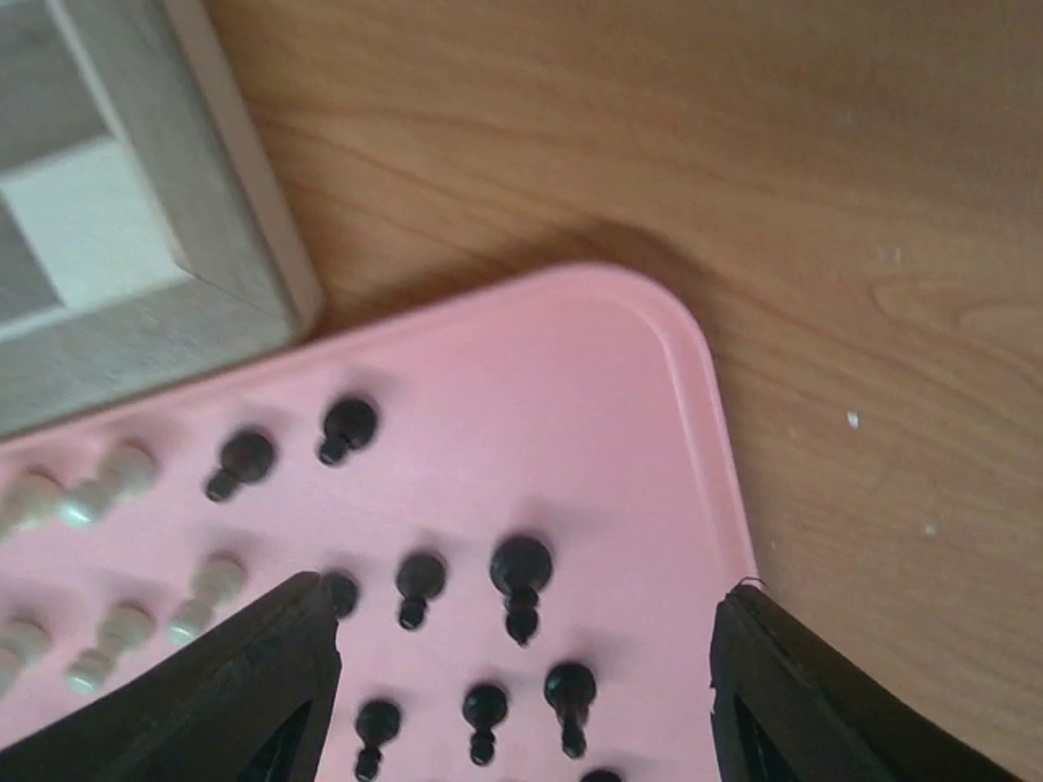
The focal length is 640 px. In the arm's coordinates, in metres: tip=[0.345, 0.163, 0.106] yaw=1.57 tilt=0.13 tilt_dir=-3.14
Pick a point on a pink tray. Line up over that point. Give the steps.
Pink tray: pixel (548, 399)
Going straight down, the gripper lands at: (532, 408)
Offset right in the picture ~ 0.005 m
Offset up in the picture ~ 0.002 m
Picture right, in the arm's axes = (cos(yaw), sin(yaw)) = (cos(1.57), sin(1.57)) = (0.001, 1.000)
Picture up, in the arm's axes = (-sin(yaw), cos(yaw)) = (-1.000, 0.001)
Move = offset right * picture right + offset up * picture up = 0.005 * (0.001, 1.000) + 0.002 * (-1.000, 0.001) = (-0.002, 0.005) m
New position = tip + move = (0.345, 0.163) + (-0.002, 0.005) = (0.343, 0.168) m
Length of the move = sqrt((-0.002)**2 + 0.005**2) = 0.005 m
Lined up before moving (within 0.02 m)? 0.005 < 0.02, so yes
